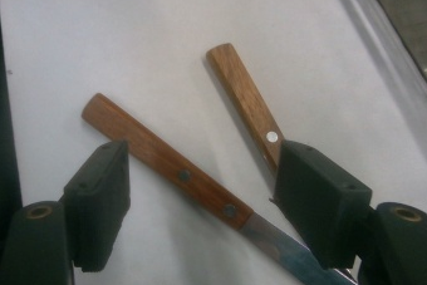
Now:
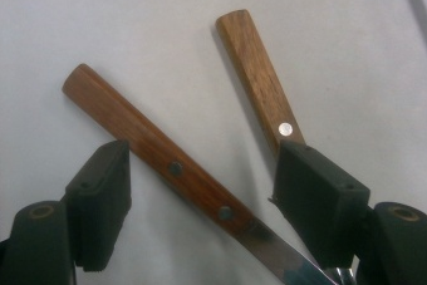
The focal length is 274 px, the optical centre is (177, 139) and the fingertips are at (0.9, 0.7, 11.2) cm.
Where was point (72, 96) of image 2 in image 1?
[90, 120]
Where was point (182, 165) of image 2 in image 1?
[189, 172]
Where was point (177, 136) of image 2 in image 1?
[181, 149]
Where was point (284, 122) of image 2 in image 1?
[270, 131]
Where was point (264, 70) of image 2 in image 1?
[249, 90]
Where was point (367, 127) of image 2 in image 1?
[338, 131]
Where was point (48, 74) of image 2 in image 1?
[67, 104]
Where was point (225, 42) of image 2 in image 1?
[215, 69]
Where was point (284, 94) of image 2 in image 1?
[268, 109]
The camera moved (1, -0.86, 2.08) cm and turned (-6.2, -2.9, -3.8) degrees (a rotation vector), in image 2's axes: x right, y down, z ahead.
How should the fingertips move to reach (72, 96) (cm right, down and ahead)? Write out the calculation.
Same point in image 1: (90, 120)
Lens distortion: small
With the camera's turn undone = (90, 120) rotated by (6.2, 2.9, 3.8) degrees = (106, 85)
Disparity in x = 106 - 72 = 34 px
Pixels from centre = 106 - 177 = -71 px
Depth = (focal length * move right - pixels from centre * move ahead) / disparity = (274 * 1 - (-71) * 2.08) / 34 = (274 - (-147.68)) / 34 = 421.68 / 34 = 12.4 cm
Right of the camera = (x - centre x) * depth / focal length = (72 - 177) * 12.4 / 274 = -4.8 cm
Down from the camera = (y - centre y) * depth / focal length = (96 - 139) * 12.4 / 274 = -1.9 cm
From the fingertips = (right, down, depth) - fingertips = (-4.8, -1.9, 12.4) - (0.9, 0.7, 11.2) = (-5.7, -2.6, 1.2) cm
Is that point where the fingertips would close? no
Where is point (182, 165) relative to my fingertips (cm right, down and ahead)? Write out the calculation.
Same point in image 1: (189, 172)
Lens distortion: small
With the camera's turn undone = (189, 172) rotated by (6.2, 2.9, 3.8) degrees = (202, 143)
Disparity in y = 143 - 165 = -22 px
Pixels from centre = 143 - 139 = 4 px
Depth = (focal length * move down - pixels from centre * move ahead) / disparity = (274 * (-0.86) - 4 * 2.08) / (-22) = (-235.64 - 8.32) / (-22) = -243.96 / (-22) = 11.1 cm
Right of the camera = (x - centre x) * depth / focal length = (182 - 177) * 11.1 / 274 = 0.2 cm
Down from the camera = (y - centre y) * depth / focal length = (165 - 139) * 11.1 / 274 = 1.1 cm
From the fingertips = (right, down, depth) - fingertips = (0.2, 1.1, 11.1) - (0.9, 0.7, 11.2) = (-0.7, 0.4, -0.1) cm
Is that point where the fingertips would close? yes
